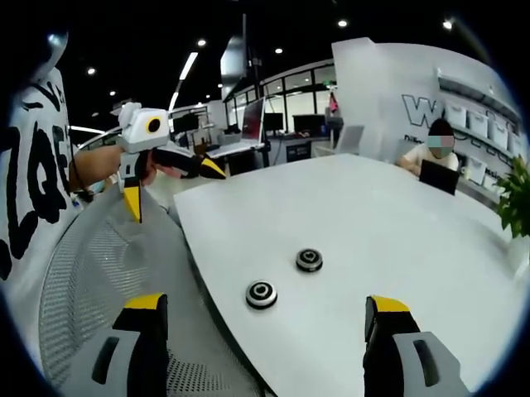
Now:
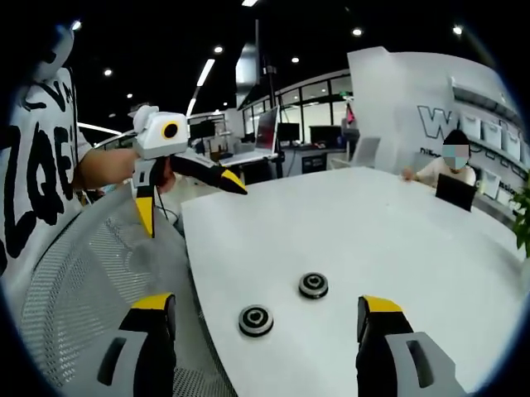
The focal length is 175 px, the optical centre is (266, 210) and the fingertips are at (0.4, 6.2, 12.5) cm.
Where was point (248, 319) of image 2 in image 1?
[254, 293]
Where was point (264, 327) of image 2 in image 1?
[270, 299]
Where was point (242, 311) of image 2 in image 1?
[248, 286]
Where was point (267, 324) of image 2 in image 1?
[272, 296]
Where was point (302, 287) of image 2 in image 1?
[299, 261]
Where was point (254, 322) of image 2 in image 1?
[260, 295]
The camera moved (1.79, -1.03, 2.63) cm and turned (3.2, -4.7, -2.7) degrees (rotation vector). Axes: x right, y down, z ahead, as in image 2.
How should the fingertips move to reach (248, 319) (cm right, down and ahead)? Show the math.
Same point in image 1: (254, 293)
Lens distortion: too large to triangulate
Depth: about 18.1 cm
Right of the camera: about -2.3 cm
Down from the camera: about 13.1 cm
From the fingertips = (right, down, depth) - fingertips = (-2.3, 13.1, 18.1) - (0.4, 6.2, 12.5) = (-2.7, 6.9, 5.6) cm
If I closed now, would that point be between the fingertips? no
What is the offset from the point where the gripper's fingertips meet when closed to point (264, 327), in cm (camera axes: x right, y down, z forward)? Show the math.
Same point in image 1: (270, 299)
Lens distortion: large, but it mostly cancels out here
With the camera's turn undone = (270, 299) rotated by (-3.2, 4.7, 2.7) degrees = (280, 313)
Disparity in x = 280 - 264 = 16 px
Pixels from centre = 280 - 266 = 14 px
Depth = (focal length * move right - pixels from centre * move ahead) / disparity = (175 * 1.79 - 14 * 2.63) / 16 = (313.25 - 36.82) / 16 = 276.43 / 16 = 17.3 cm
Right of the camera: about -0.2 cm
Down from the camera: about 13.8 cm
From the fingertips = (right, down, depth) - fingertips = (-0.2, 13.8, 17.3) - (0.4, 6.2, 12.5) = (-0.6, 7.6, 4.8) cm
If I closed now, would that point be between the fingertips? no
